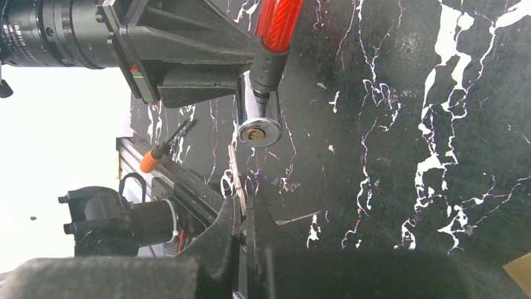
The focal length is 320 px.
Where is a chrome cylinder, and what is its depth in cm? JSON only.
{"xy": [259, 121], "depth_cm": 16.7}
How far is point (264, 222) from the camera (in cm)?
10.6
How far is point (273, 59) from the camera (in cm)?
15.6
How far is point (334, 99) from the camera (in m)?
0.24
